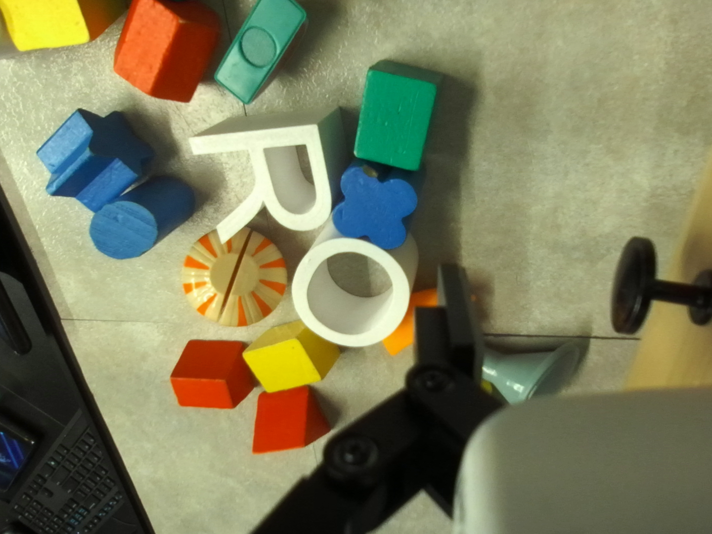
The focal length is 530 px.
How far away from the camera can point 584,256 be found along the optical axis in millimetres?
278

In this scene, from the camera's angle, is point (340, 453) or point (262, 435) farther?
point (262, 435)

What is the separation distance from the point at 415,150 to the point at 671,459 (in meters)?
0.188

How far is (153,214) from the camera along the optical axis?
0.281 metres

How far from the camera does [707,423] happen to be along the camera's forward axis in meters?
0.072

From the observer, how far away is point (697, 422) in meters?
0.073

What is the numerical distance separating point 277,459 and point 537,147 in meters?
0.299

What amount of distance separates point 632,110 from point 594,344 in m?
0.134

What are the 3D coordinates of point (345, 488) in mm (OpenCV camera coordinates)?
(-2, 39, 93)

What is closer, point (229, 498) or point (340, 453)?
point (340, 453)

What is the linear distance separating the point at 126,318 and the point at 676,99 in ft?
1.158

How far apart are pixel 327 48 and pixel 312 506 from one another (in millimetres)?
223

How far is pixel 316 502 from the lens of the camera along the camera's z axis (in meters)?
0.091

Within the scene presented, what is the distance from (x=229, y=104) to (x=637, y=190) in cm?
21.4

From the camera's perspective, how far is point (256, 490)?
43.5 centimetres

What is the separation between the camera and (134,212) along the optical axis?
28.2 cm

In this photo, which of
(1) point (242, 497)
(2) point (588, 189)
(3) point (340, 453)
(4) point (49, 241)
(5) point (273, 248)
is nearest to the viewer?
(3) point (340, 453)

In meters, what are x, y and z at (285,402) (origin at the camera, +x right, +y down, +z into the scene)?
(-0.048, 0.093, 0.365)

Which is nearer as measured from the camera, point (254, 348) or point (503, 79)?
point (503, 79)

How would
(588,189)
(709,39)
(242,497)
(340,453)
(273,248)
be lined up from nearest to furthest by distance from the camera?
(340,453), (709,39), (588,189), (273,248), (242,497)

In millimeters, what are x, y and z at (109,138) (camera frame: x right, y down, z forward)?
(-127, -66, 284)

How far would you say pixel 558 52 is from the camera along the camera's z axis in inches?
9.28

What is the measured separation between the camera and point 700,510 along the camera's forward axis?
61mm
